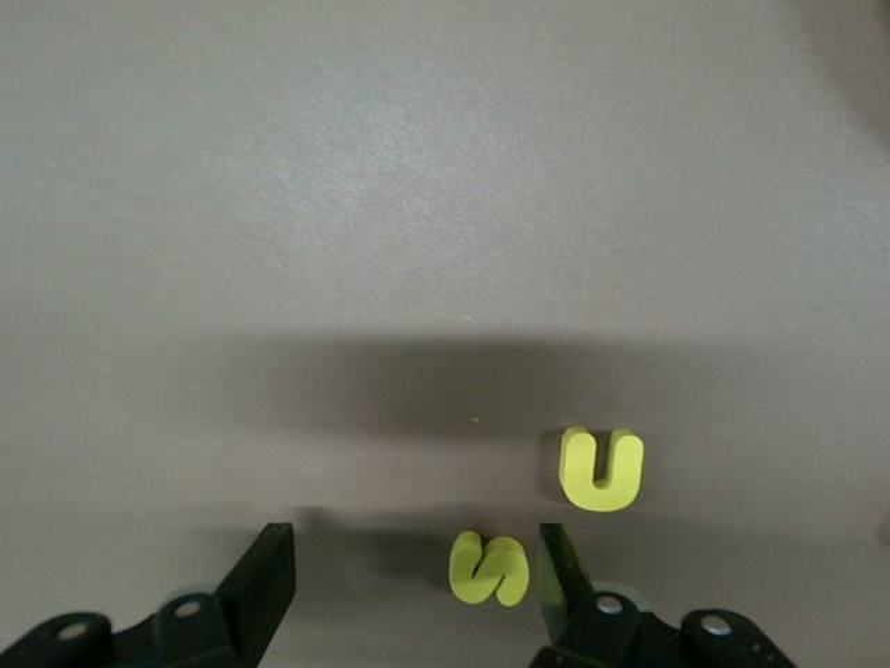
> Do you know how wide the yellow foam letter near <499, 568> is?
0.017 m.
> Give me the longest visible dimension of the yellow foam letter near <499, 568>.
0.024 m.
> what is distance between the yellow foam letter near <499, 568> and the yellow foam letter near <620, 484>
0.045 m.
